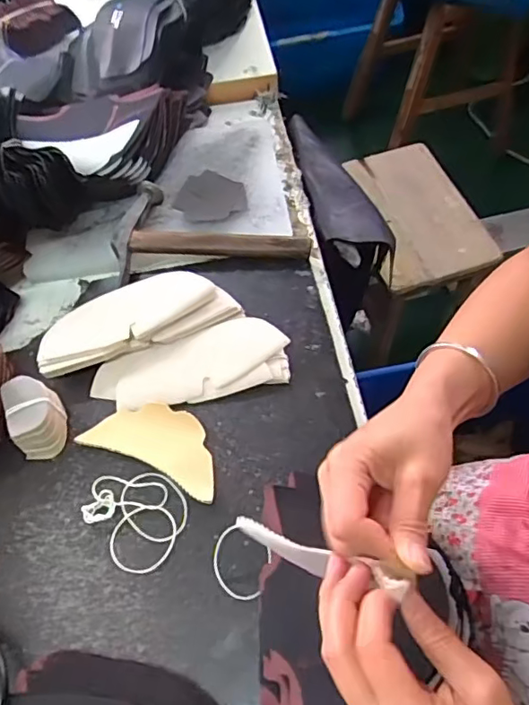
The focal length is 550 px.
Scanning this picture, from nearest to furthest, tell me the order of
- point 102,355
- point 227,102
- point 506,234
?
point 102,355 < point 227,102 < point 506,234

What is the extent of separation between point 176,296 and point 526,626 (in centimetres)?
39.9

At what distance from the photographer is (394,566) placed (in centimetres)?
29.4

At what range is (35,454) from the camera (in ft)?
1.602

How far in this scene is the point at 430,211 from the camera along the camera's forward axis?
3.280 feet

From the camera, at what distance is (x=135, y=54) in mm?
657

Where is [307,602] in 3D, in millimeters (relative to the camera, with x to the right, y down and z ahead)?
(31, 182, 404)

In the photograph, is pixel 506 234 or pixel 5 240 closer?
pixel 5 240

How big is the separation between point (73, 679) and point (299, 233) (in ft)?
1.541

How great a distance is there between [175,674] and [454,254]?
792 millimetres

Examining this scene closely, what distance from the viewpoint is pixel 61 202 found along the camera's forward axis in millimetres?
565

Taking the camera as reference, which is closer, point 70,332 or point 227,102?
point 70,332

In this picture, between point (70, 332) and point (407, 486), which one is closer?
point (407, 486)

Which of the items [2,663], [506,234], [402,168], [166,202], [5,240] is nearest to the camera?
[2,663]

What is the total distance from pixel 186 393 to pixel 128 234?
19.5cm

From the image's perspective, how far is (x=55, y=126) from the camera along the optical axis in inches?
25.03

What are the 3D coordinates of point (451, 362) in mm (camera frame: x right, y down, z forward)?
(124, 7, 368)

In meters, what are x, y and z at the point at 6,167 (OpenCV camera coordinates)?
(-0.257, -0.185, 0.552)

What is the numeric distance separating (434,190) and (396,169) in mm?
81

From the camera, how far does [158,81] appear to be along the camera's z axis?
668 mm

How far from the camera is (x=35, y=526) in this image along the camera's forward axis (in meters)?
0.464

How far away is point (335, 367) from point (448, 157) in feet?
4.038

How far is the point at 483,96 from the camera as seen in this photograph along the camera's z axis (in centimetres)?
141.1
